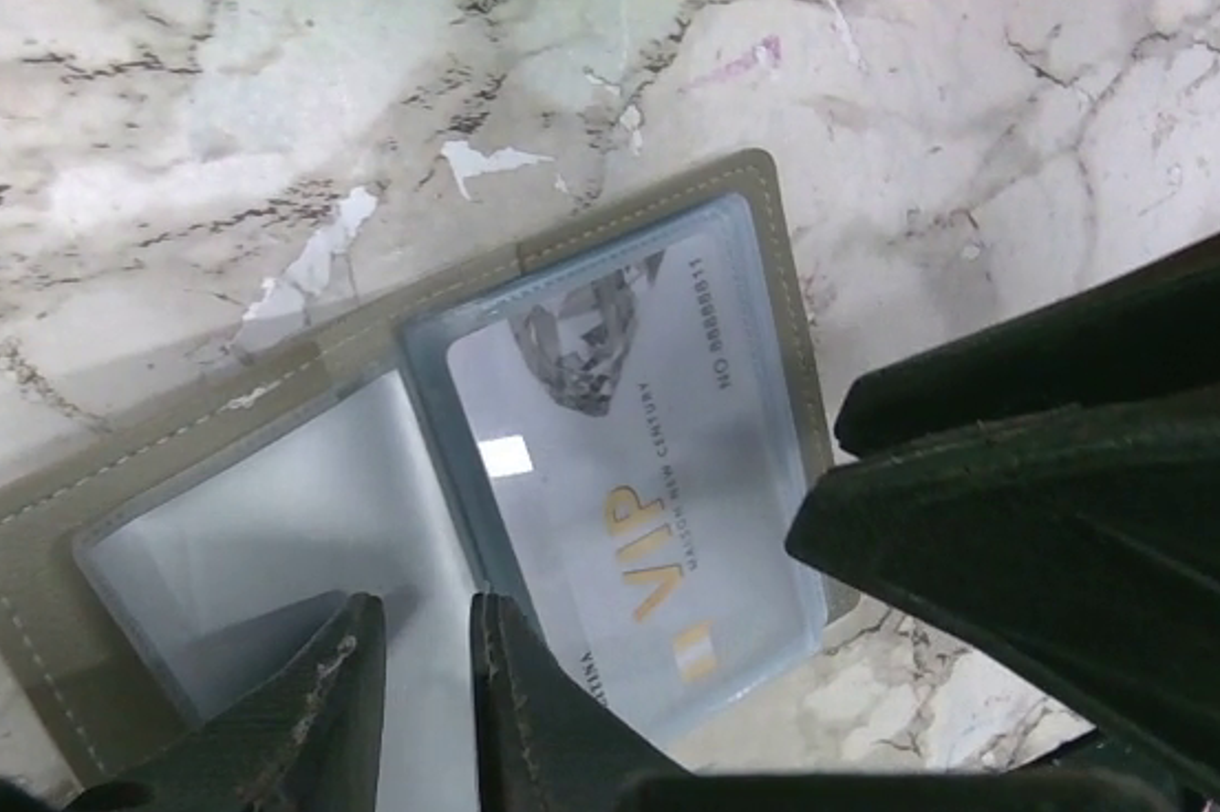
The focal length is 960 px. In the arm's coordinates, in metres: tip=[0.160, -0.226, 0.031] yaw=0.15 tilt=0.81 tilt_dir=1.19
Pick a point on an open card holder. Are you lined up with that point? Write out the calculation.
Open card holder: at (197, 528)
Spot straight below the gripper: (387, 586)
Error right in the picture ≈ -0.031 m
Error up in the picture ≈ 0.014 m
Picture right, in the arm's axes = (cos(yaw), sin(yaw)) = (cos(0.15), sin(0.15)) = (0.989, 0.149)
Picture up, in the arm's axes = (-sin(yaw), cos(yaw)) = (-0.149, 0.989)
Move = error right * picture right + error up * picture up = -0.031 * (0.989, 0.149) + 0.014 * (-0.149, 0.989) = (-0.033, 0.009) m
Target = tip + move = (0.160, -0.226) + (-0.033, 0.009) = (0.127, -0.217) m
Length of the move = sqrt((-0.033)^2 + 0.009^2) = 0.034 m
Lined up (within 0.02 m)? 0.034 >= 0.02, so no
